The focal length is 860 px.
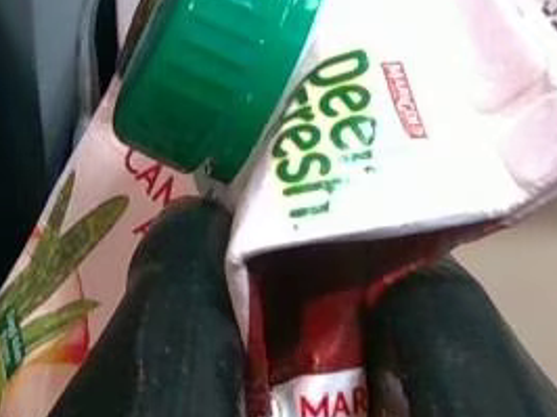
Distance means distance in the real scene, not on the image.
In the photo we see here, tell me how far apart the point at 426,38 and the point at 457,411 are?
36 mm

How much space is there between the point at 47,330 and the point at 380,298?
72 mm

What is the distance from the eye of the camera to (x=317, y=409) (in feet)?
0.244

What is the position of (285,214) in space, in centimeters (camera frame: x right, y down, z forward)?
(0.1, 0.1, 7.3)

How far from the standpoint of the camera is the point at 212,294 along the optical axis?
0.073 m

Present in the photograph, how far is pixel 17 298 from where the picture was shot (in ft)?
0.454

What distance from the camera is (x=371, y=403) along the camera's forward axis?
0.074m

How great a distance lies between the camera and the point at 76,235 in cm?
13.3

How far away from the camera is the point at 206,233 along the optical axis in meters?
0.082

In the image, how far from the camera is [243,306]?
7.2 cm

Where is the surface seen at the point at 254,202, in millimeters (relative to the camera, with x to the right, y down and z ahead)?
(-2, -1, 75)

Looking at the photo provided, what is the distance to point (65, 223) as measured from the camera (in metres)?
0.136

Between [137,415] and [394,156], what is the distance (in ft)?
0.102

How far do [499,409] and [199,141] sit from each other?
39mm

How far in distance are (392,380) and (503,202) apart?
0.057 feet

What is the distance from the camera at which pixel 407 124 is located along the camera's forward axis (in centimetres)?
7.7

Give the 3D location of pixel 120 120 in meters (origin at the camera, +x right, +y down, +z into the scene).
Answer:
(-0.017, -0.009, 0.089)

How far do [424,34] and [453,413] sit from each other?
3.7 cm
